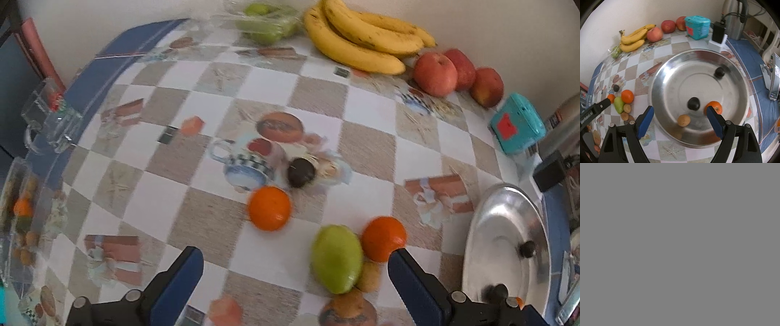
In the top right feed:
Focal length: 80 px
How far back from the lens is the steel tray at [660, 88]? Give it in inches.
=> Close to 7.1 inches.
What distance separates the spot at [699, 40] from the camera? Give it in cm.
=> Maybe 25.3 centimeters.
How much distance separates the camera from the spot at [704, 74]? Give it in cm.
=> Depth: 19.3 centimeters.
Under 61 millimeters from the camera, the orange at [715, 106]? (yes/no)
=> no
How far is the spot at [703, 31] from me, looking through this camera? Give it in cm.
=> Depth: 22.2 centimeters.
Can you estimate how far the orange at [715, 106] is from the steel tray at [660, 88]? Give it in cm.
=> About 13.1 centimeters.
